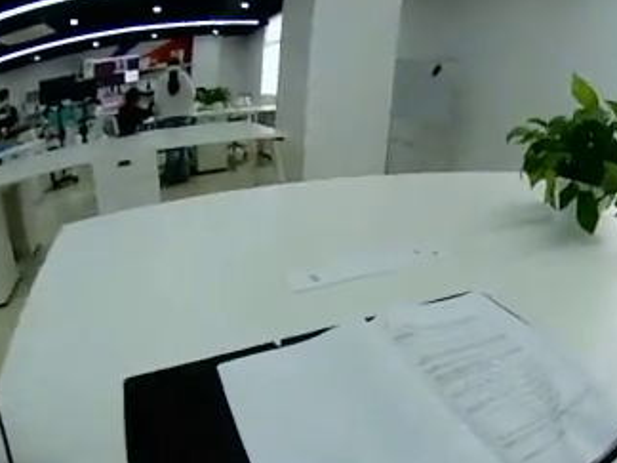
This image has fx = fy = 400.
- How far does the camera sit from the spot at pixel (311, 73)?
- Somewhere near 2.77m.
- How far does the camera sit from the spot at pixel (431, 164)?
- Somewhere near 3.58m.
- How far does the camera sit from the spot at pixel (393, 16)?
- Somewhere near 2.81m.
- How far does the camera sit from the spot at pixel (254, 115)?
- Somewhere near 5.59m.
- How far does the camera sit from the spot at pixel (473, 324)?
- Somewhere near 0.46m.
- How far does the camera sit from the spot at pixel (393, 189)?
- Somewhere near 1.12m.
